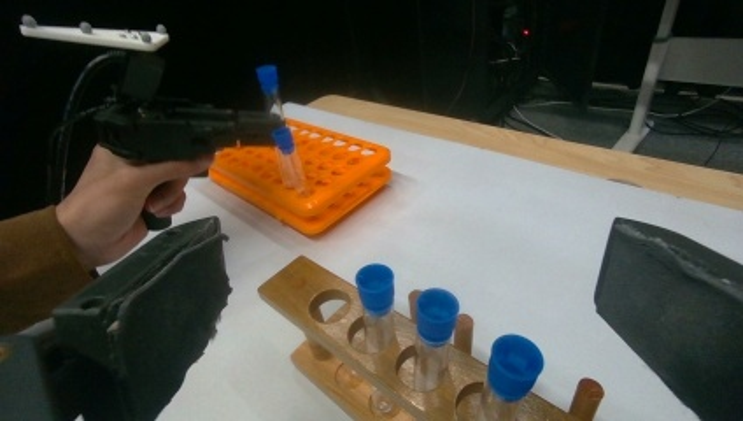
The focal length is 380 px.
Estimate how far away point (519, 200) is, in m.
0.381
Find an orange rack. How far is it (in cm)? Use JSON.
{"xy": [344, 162], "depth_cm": 40.1}
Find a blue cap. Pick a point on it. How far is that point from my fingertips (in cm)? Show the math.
Where the fingertips would meet: at (401, 232), depth ≈ 11.2 cm
Blue cap: at (517, 360), depth ≈ 12.8 cm
Forward = object depth − fingertip depth = 12.8 − 11.2 = 1.6 cm
Right of the fingertips ≈ 4.1 cm
Down from the fingertips ≈ 4.4 cm
Distance = √(forward² + right² + down²) = √(1.6² + 4.1² + 4.4²) = 6.2 cm
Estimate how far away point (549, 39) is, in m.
1.900
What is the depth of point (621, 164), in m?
0.437
